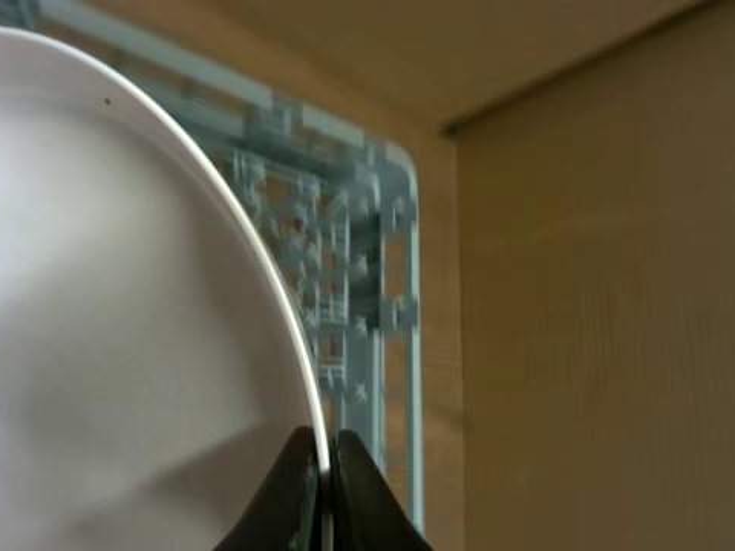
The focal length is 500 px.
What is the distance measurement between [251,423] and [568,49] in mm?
580

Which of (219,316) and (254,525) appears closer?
(254,525)

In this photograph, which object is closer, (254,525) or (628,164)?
(254,525)

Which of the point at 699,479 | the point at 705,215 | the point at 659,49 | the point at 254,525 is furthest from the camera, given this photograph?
the point at 659,49

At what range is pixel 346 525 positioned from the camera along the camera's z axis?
6.1 centimetres

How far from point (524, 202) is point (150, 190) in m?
0.568

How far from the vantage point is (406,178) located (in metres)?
0.468

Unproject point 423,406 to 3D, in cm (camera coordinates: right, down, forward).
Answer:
(6.2, 14.8, 57.1)

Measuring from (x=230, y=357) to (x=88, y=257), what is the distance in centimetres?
3.9

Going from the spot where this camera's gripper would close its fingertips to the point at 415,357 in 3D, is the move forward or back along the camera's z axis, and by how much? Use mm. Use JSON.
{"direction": "forward", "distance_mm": 332}

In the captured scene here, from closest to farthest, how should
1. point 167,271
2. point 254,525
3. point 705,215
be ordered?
point 254,525
point 167,271
point 705,215

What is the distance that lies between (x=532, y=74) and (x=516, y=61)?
0.033 metres

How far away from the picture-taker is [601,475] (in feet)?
1.635

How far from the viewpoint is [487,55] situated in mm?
557

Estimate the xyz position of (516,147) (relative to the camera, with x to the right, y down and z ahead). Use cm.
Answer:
(18.4, -16.0, 63.7)

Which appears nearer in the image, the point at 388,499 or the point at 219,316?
the point at 388,499

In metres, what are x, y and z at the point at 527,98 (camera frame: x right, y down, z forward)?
(0.198, -0.221, 0.636)

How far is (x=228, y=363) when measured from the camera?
0.353 ft

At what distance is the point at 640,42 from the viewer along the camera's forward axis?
21.55 inches

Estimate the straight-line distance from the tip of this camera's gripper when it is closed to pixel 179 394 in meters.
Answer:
0.036

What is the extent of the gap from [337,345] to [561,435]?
0.258 metres

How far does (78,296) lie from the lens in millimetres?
107

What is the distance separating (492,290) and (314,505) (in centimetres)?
57.1

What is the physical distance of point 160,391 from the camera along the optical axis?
0.107 metres

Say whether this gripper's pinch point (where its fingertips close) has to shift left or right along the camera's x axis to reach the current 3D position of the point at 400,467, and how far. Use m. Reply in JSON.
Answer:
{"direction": "right", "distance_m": 0.035}

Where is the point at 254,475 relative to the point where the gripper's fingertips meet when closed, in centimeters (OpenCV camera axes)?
(-1.6, 0.9, 1.1)

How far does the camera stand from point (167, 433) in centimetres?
10.6
